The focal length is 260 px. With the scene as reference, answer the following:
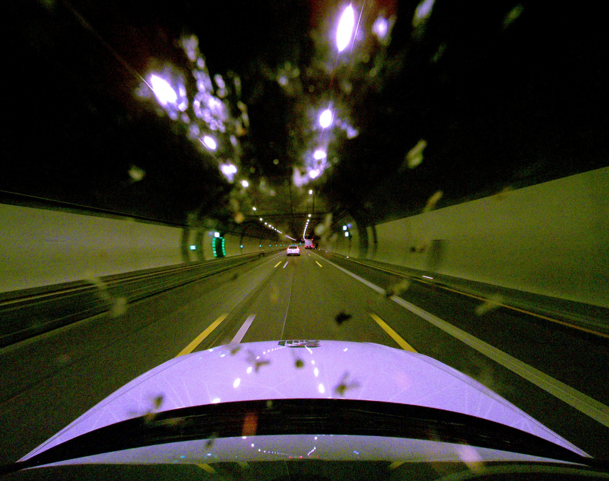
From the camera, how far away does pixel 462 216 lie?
420 inches

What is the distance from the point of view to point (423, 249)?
14.0 meters

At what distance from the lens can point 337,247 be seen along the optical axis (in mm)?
41106

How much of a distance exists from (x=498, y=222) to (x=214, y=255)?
2550cm

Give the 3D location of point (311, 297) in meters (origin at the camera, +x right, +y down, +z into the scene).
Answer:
(0.18, 1.62, 7.37)

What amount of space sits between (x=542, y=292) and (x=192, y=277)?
11.8 m

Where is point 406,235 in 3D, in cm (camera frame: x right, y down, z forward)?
(631, -31, 1622)

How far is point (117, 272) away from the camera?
13496 mm

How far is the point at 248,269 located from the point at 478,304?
12394 mm

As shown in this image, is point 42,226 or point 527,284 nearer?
point 527,284

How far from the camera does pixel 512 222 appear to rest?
326 inches

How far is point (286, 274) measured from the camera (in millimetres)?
13125

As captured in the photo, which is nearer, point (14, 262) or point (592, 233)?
point (592, 233)

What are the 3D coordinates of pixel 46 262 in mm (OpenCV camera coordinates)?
(-10275, 876, 9774)

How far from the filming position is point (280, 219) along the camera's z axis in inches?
1490

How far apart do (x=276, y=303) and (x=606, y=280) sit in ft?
24.0

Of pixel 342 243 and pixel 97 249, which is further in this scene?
pixel 342 243

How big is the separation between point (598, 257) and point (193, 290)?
10.8m

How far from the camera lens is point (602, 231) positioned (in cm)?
593

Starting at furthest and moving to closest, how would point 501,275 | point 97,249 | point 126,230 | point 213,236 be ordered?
point 213,236 → point 126,230 → point 97,249 → point 501,275

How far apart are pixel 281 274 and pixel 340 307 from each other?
7158mm

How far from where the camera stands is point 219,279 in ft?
37.7

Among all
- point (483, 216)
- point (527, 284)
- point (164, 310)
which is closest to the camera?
point (164, 310)
